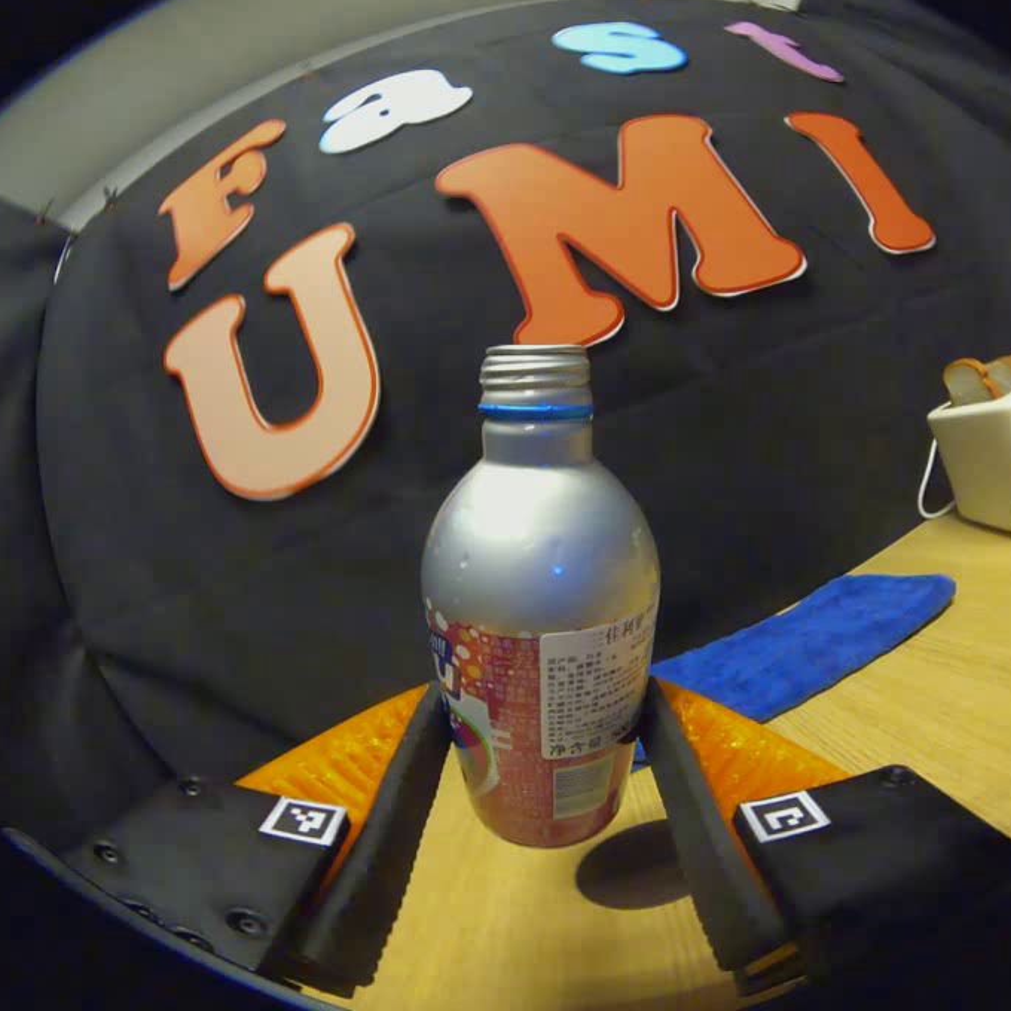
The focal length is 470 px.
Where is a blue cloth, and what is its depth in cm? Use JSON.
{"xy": [781, 659], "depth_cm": 38.7}
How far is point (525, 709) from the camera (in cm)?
9.9
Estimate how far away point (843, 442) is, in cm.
46.5
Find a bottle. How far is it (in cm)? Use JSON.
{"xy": [543, 555], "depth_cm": 9.2}
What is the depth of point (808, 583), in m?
0.47
